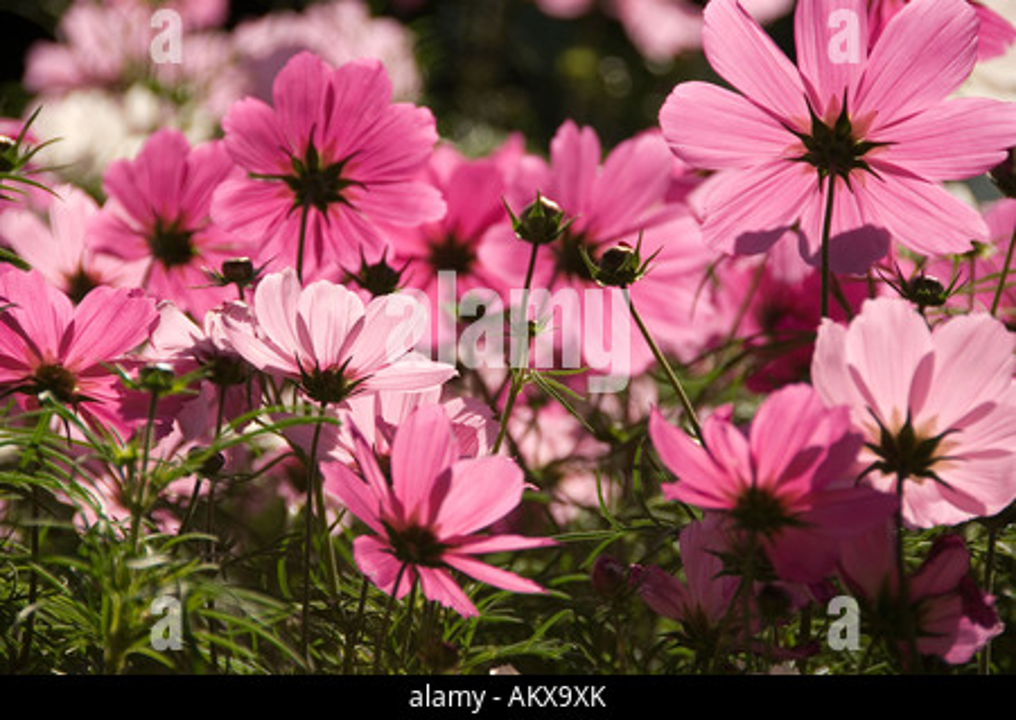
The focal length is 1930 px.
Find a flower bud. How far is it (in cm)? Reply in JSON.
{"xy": [617, 265], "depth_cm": 52.6}
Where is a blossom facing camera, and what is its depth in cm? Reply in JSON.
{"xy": [432, 513], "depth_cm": 48.8}
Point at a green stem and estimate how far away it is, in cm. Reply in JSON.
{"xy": [518, 360], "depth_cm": 55.5}
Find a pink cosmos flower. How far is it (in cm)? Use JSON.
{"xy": [599, 229], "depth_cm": 68.6}
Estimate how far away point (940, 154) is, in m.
0.54
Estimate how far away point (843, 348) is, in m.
0.48
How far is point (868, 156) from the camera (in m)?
0.55
